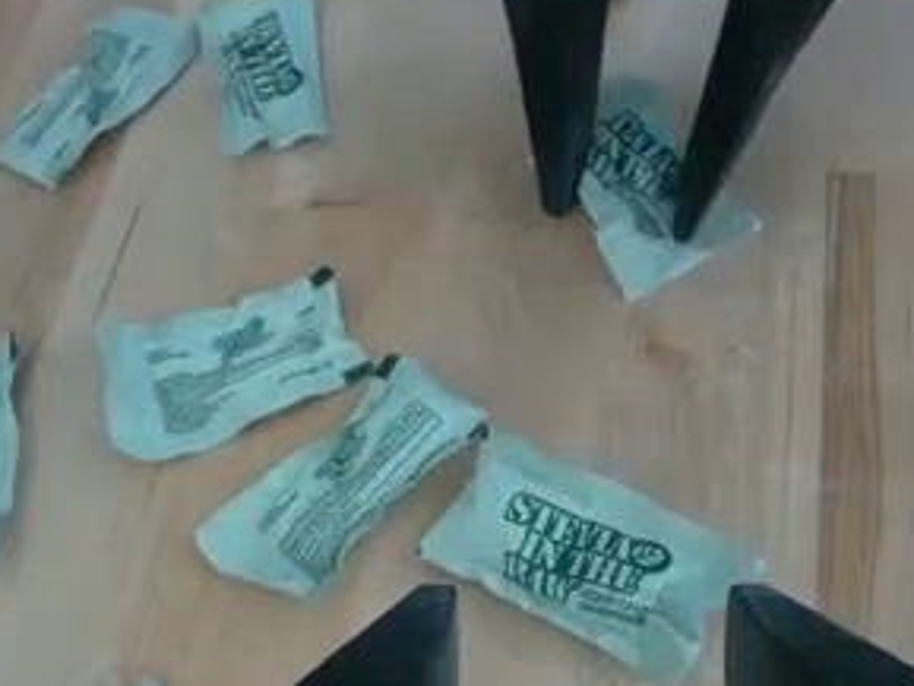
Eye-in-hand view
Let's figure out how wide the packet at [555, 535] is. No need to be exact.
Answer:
3 cm
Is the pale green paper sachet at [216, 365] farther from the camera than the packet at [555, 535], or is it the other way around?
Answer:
the pale green paper sachet
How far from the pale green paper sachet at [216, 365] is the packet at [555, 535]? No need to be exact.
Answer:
9 cm
